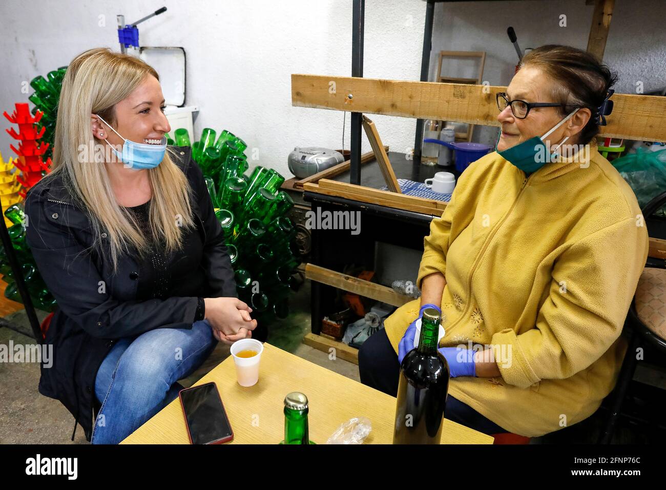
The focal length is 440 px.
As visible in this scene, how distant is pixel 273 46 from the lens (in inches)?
110

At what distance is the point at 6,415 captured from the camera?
184cm

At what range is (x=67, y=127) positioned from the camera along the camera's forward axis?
1.28 m

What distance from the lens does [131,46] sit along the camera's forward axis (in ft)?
10.5

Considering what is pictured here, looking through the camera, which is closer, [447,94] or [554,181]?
[554,181]

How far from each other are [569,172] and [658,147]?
0.96 m

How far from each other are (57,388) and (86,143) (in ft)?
2.43

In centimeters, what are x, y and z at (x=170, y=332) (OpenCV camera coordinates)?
(-50, 27, 137)

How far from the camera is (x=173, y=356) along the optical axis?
4.36ft

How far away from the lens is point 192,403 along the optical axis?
1.04 metres

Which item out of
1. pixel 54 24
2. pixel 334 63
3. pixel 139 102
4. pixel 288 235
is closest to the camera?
pixel 139 102

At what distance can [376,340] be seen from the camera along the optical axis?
5.05 ft

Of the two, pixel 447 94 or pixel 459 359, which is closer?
pixel 459 359

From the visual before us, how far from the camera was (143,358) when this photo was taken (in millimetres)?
1267

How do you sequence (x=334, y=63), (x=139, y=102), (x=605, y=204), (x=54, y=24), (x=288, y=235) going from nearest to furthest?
(x=605, y=204) → (x=139, y=102) → (x=288, y=235) → (x=334, y=63) → (x=54, y=24)

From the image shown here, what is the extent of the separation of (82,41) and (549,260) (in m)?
3.88

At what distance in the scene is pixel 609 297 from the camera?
104cm

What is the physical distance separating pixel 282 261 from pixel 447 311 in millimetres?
1005

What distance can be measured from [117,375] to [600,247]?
1.31 meters

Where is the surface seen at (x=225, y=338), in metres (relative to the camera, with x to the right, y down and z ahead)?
(-0.35, 0.30, 1.43)

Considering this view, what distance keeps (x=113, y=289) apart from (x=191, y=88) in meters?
2.28

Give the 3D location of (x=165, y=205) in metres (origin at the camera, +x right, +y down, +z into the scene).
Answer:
(-0.54, -0.13, 1.43)

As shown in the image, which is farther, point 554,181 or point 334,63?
point 334,63
